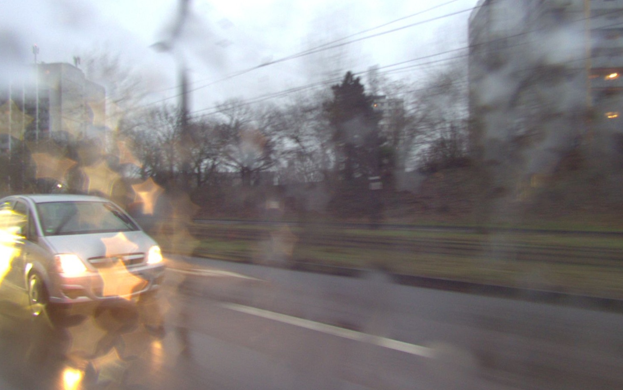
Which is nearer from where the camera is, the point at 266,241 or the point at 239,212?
the point at 266,241

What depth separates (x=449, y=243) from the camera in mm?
14787

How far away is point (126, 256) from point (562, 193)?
31882mm

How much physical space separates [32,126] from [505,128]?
29544mm

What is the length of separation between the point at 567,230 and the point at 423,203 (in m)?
11.5

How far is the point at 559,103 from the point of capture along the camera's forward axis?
28.5 meters

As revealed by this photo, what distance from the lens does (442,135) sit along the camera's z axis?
114 ft

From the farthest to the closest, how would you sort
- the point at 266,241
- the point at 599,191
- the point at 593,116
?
the point at 593,116 → the point at 599,191 → the point at 266,241

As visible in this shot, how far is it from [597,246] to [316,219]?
26.0 m

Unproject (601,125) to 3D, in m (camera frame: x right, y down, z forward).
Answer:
(21.05, -4.88, 31.81)

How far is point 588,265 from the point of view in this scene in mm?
9254

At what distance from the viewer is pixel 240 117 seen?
138 feet

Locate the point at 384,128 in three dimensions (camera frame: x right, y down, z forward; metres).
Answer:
(7.08, -6.28, 42.00)

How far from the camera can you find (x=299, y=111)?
2554 centimetres

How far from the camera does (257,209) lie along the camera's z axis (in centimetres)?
4532

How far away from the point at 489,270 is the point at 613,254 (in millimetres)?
5307

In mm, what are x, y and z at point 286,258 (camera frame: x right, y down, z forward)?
(-585, 1437, 10020)

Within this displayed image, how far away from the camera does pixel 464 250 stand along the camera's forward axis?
41.3 feet

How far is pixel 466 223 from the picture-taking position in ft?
99.7

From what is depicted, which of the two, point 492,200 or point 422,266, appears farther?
point 492,200

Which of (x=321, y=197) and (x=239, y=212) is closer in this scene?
(x=321, y=197)

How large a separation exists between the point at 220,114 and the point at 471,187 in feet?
81.9

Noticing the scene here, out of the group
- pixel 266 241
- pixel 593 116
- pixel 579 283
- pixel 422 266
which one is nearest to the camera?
pixel 579 283
